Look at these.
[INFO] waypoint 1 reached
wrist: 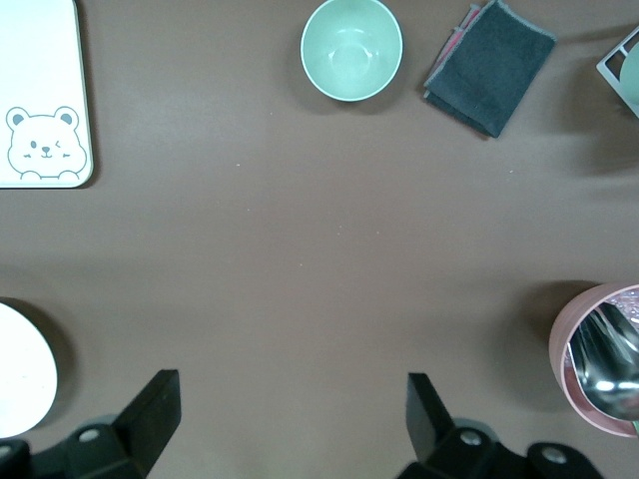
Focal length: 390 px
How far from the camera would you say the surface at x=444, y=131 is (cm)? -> 51.1
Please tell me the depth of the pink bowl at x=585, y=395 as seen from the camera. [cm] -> 47.7
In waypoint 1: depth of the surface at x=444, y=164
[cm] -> 51.8
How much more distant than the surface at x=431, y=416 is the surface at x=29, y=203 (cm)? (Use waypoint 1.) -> 44.2
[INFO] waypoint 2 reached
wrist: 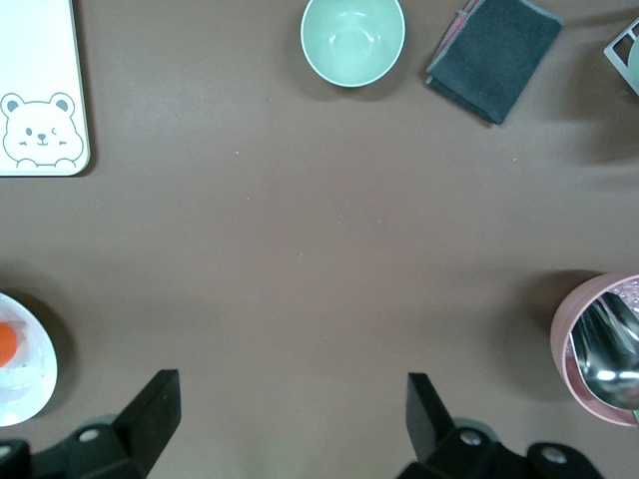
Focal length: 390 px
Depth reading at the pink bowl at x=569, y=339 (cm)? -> 48.8
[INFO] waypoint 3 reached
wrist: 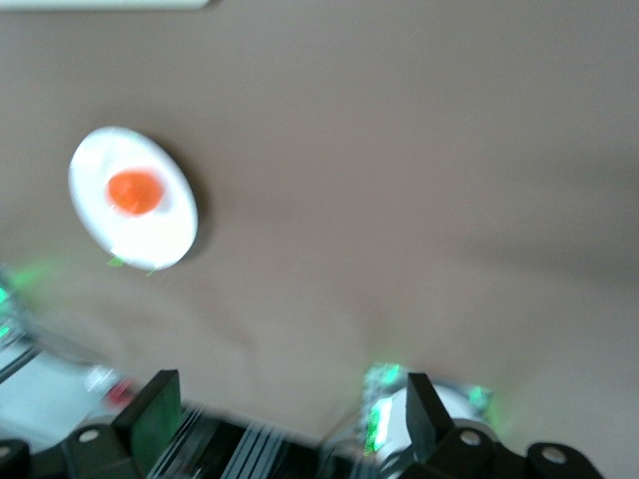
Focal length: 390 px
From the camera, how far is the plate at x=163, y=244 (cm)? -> 63.6
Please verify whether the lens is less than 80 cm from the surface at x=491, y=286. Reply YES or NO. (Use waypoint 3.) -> YES
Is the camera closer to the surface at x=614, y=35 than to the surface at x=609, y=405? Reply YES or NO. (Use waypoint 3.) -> YES
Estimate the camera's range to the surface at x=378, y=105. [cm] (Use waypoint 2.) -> 50.3
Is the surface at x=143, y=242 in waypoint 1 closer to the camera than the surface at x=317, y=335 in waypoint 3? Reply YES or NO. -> YES
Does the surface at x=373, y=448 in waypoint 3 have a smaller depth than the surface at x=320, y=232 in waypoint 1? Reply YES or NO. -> NO
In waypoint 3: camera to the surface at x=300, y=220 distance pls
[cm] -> 55.8
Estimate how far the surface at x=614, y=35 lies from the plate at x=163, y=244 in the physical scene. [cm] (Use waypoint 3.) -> 63.2
